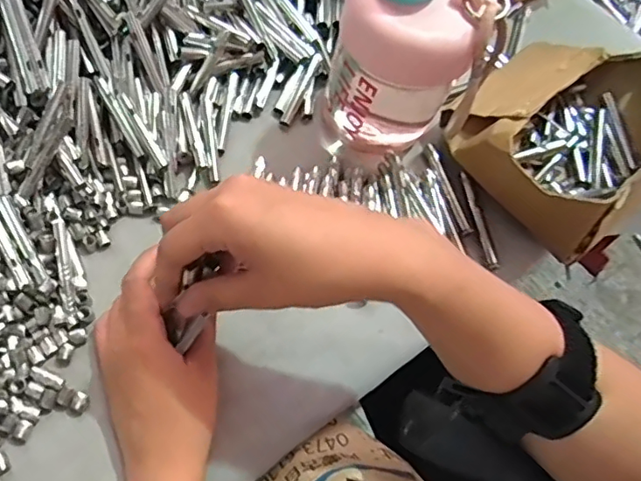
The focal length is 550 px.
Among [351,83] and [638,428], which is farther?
[351,83]

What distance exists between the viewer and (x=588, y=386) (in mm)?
297

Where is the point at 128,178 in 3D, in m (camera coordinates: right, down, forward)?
(-0.147, -0.047, 0.399)

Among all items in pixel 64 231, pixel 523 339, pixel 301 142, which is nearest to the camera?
pixel 523 339

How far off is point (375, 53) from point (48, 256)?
0.255 m

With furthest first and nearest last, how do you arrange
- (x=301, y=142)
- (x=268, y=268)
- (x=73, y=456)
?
(x=301, y=142), (x=73, y=456), (x=268, y=268)

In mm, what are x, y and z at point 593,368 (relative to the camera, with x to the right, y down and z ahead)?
(128, 62, 300)

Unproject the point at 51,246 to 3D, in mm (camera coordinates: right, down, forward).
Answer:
(-187, 4, 353)

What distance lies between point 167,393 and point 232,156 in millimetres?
200

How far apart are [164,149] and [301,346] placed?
6.91 inches

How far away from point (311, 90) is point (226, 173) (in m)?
0.105

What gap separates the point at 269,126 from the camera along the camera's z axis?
455 mm

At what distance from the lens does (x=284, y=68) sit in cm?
47.3

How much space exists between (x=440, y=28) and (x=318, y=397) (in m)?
0.244

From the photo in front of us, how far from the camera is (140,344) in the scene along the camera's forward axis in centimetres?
30.6

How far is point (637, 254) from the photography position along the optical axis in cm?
132.8

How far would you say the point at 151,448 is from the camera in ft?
0.999

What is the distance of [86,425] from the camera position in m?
0.334

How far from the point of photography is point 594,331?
3.918 ft

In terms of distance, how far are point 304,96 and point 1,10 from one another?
0.239m

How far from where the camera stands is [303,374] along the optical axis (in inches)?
14.89

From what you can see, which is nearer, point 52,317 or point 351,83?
point 52,317
